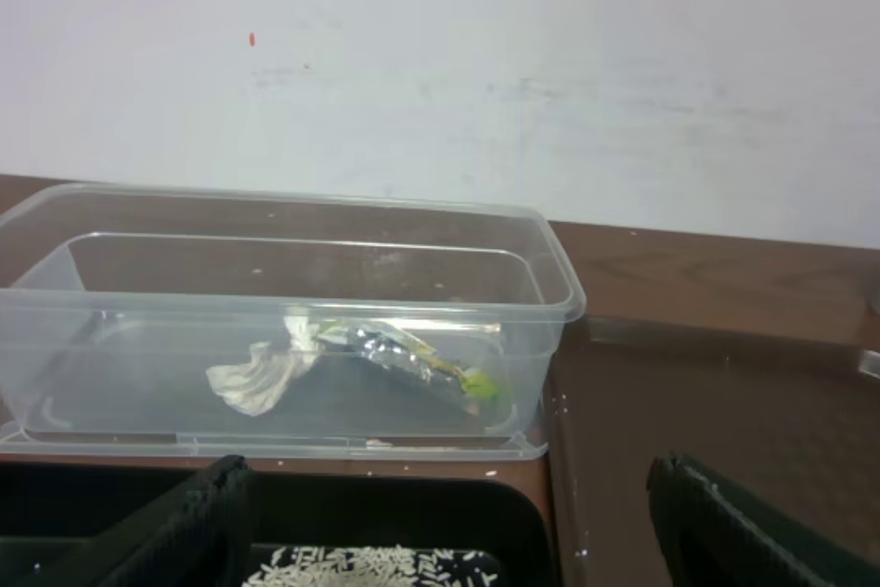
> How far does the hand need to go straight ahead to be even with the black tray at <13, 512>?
10 centimeters
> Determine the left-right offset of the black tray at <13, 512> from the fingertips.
20 centimeters to the left
